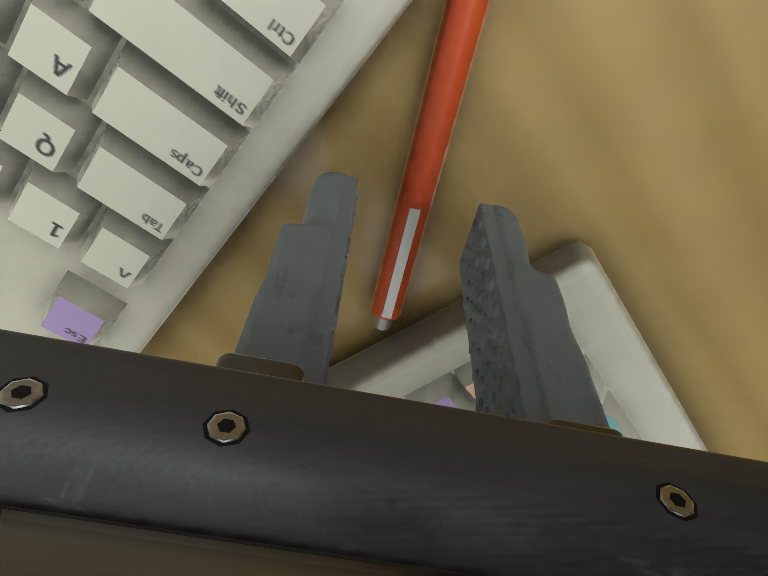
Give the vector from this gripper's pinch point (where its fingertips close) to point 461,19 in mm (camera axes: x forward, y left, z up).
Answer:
(-23, -10, 43)

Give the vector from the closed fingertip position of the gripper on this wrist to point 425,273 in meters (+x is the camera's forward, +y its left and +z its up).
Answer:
(0.029, -0.006, -0.013)

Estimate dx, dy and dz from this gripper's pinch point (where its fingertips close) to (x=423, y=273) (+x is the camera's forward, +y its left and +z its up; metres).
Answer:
(0.029, -0.005, -0.013)

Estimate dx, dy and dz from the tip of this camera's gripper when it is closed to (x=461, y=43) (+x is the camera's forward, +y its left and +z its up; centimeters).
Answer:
(-2.1, -1.1, 3.9)

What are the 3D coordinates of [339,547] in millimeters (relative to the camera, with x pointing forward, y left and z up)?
(53, 4, -24)

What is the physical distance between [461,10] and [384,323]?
0.308 feet

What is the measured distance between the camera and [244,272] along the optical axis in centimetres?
18.3

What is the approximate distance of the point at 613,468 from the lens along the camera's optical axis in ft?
0.216

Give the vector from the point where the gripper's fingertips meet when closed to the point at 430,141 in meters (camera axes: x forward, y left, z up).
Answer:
(-0.007, -0.005, 0.020)

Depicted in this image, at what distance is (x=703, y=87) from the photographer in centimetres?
14.4

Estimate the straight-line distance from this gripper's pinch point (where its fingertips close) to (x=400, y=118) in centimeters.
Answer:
2.8

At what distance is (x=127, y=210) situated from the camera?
0.458 ft

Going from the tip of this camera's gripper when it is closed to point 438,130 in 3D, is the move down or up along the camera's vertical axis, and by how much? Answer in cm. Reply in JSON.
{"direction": "up", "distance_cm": 2.2}

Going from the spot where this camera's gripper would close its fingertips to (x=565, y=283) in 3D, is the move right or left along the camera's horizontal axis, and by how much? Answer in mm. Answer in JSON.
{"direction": "right", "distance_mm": 45}

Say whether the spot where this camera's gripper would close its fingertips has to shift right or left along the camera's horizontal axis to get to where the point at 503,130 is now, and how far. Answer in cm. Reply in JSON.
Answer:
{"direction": "right", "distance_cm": 2.5}

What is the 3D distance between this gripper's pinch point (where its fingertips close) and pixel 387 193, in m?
0.017

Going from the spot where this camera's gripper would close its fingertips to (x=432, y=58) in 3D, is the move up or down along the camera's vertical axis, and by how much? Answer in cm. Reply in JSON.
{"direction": "up", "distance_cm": 3.8}

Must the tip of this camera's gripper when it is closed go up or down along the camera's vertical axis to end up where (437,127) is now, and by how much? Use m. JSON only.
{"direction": "up", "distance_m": 0.023}
